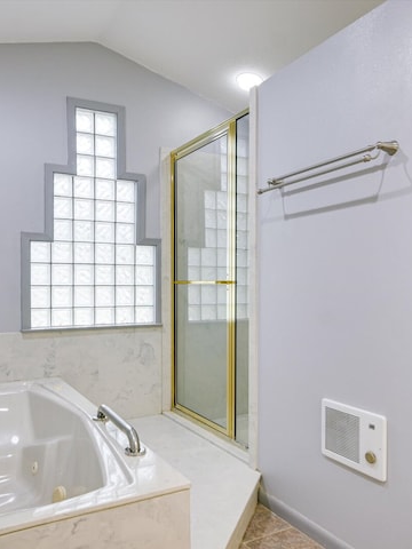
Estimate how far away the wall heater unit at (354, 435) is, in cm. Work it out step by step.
Opposite edges: (322, 399), (385, 482)
True size ≈ 37.8 cm
Size in the image = √((385 - 322)² + (482 - 399)²) = 104 px
Focal length ≈ 460 px
Distance = focal length × true size / size in the image = 460 × 37.8 / 104 = 167.2 cm
